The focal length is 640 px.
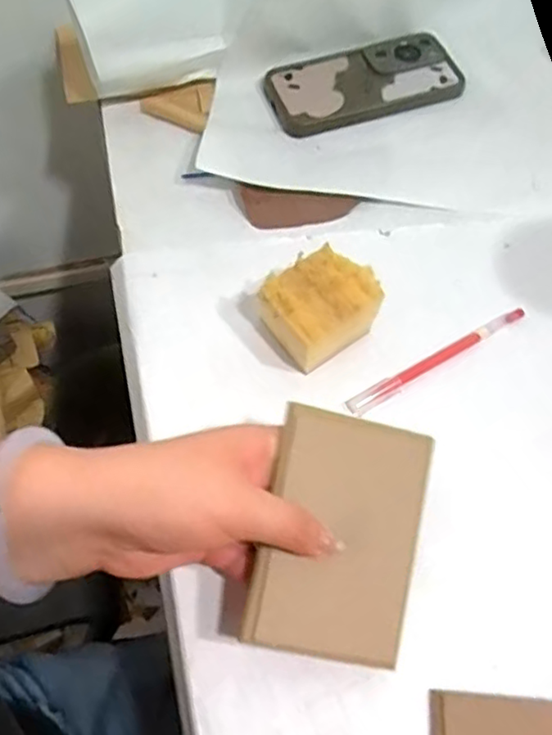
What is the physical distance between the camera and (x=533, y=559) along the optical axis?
38.0 cm

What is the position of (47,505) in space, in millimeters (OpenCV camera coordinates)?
(-103, 62, 286)

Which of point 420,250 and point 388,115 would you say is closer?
point 420,250

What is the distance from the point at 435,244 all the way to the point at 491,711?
310 millimetres

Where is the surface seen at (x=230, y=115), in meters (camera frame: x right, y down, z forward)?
(-0.038, -0.213, 0.542)

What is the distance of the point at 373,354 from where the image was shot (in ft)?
1.43

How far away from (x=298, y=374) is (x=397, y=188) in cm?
18.2

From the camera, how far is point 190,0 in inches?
21.45

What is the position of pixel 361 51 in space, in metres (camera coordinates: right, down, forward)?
(0.076, -0.283, 0.577)

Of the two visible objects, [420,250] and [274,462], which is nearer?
[274,462]

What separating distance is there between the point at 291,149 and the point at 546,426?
293 millimetres

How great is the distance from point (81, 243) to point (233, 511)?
650 mm

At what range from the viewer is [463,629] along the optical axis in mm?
357

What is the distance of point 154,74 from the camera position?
1.754 ft

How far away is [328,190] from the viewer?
499mm

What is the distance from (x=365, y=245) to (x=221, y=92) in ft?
0.68

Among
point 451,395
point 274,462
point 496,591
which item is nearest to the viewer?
point 274,462

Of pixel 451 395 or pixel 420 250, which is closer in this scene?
pixel 451 395

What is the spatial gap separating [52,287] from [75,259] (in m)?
0.05

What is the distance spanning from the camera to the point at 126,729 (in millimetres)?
462

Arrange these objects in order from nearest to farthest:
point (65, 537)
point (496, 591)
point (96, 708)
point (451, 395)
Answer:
1. point (65, 537)
2. point (496, 591)
3. point (451, 395)
4. point (96, 708)

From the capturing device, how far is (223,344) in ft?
1.45

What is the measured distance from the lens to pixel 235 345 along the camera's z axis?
1.448 ft
